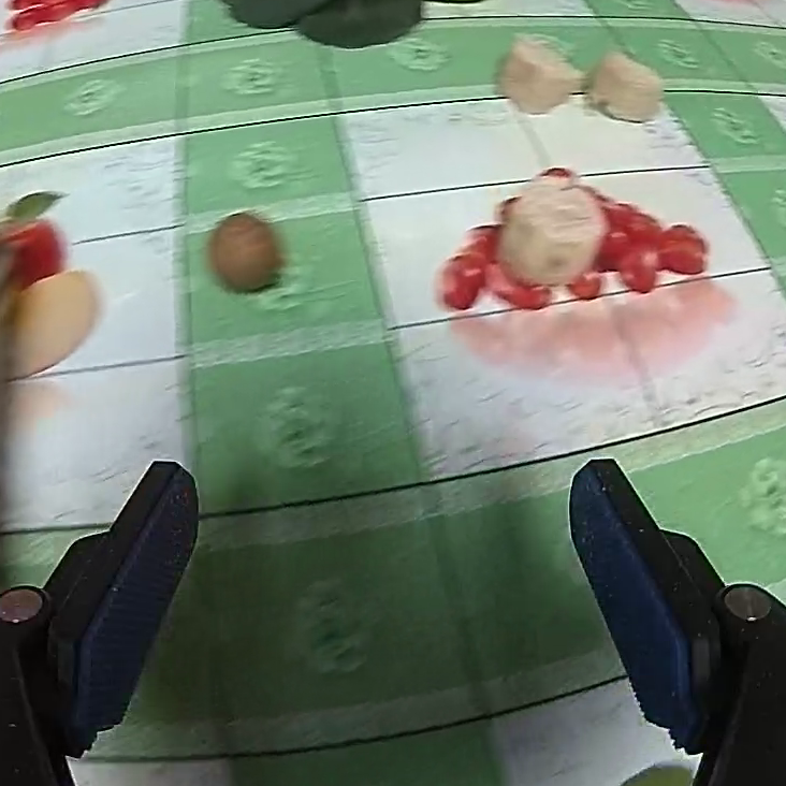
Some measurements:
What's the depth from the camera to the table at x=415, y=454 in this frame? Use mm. 166
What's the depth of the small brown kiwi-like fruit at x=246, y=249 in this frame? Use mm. 179
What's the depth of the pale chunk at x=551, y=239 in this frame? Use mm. 182
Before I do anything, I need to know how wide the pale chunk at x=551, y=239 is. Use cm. 3.2
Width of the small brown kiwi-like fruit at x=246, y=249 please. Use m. 0.022
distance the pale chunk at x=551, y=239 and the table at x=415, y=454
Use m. 0.070
